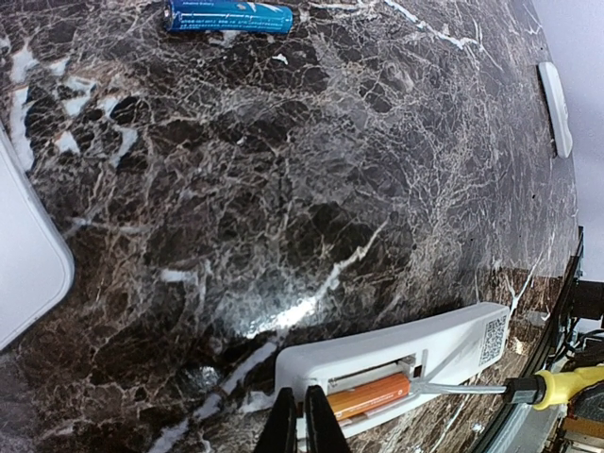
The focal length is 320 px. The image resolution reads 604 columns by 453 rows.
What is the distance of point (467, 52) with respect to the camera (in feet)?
0.604

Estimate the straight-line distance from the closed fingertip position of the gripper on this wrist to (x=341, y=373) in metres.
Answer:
0.015

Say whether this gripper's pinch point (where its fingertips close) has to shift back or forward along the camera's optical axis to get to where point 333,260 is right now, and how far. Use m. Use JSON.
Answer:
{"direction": "forward", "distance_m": 0.027}

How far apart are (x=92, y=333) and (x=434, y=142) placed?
0.169m

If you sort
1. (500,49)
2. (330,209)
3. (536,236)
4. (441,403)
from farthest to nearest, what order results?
(536,236) → (500,49) → (441,403) → (330,209)

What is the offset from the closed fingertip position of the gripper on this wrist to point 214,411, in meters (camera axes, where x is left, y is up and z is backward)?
(0.029, -0.008, -0.002)

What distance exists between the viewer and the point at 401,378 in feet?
0.378

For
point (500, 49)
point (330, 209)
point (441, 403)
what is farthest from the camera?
point (500, 49)

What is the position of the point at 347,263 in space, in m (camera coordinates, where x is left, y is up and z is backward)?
(-0.021, -0.014, -0.123)

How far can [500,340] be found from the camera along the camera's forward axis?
15.7 cm

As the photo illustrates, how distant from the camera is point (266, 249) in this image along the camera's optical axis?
0.342ft

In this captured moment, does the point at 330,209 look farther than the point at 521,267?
No

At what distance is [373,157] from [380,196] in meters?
0.017

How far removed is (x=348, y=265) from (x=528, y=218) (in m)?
0.233

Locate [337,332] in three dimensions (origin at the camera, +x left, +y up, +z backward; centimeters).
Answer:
(-1.7, -4.1, -12.1)

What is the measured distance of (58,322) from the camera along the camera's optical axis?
7.0cm

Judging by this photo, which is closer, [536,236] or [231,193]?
[231,193]

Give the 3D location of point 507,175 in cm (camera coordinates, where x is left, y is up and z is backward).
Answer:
(-16.7, 4.1, -21.4)

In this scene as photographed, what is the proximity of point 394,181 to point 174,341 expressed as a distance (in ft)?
0.354

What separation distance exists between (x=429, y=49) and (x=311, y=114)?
0.104 m

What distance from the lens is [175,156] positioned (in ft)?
0.287

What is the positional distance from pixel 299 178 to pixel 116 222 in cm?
6.1

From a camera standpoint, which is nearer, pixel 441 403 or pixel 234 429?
pixel 234 429

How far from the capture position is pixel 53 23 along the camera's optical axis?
63mm

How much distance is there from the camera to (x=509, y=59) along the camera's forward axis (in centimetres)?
23.8

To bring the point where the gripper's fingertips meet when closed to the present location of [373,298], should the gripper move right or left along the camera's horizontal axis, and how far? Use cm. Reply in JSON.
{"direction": "right", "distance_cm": 3.1}

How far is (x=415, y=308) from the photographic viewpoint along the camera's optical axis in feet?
0.487
